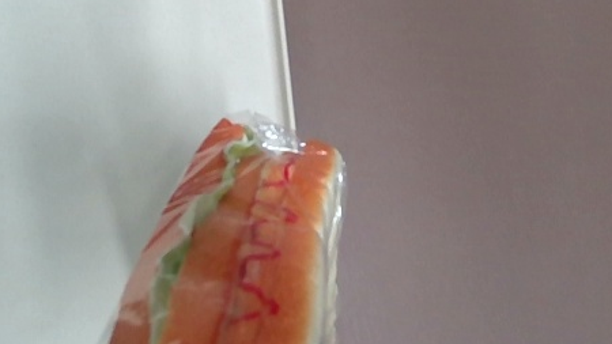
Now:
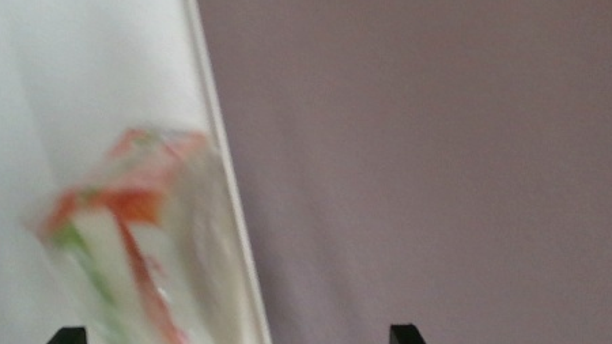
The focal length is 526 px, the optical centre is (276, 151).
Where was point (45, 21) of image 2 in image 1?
[158, 26]
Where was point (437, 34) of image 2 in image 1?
[480, 73]
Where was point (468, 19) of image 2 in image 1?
[508, 63]
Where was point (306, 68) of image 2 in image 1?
[367, 90]
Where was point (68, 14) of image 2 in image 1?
[178, 22]
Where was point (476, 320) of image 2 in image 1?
[480, 316]
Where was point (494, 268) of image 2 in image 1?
[501, 275]
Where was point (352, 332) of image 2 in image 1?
[378, 312]
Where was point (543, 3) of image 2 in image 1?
[575, 55]
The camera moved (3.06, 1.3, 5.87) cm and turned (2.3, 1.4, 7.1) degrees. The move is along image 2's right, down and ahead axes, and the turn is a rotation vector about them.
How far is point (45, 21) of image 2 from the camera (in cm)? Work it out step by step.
Match in image 1: (158, 26)
Lens distortion: small
Without the rotation = (158, 26) rotated by (-2.3, -1.4, -7.1) degrees = (132, 64)
Shift in x = 132 − 45 = 87 px
Pixels from centre = 132 − 276 = -144 px
Depth = (focal length × move right − pixels from centre × move ahead) ÷ shift = (526 × 3.06 − (-144) × 5.87) ÷ 87 = (1609.56 − (-845.28)) ÷ 87 = 2454.84 ÷ 87 = 28.2 cm
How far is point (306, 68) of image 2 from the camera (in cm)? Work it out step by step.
Match in image 1: (367, 90)
Lens distortion: small
Without the rotation = (367, 90) rotated by (-2.3, -1.4, -7.1) degrees = (347, 102)
Shift in x = 347 − 306 = 41 px
Pixels from centre = 347 − 276 = 71 px
Depth = (focal length × move right − pixels from centre × move ahead) ÷ shift = (526 × 3.06 − 71 × 5.87) ÷ 41 = (1609.56 − 416.77) ÷ 41 = 1192.79 ÷ 41 = 29.1 cm
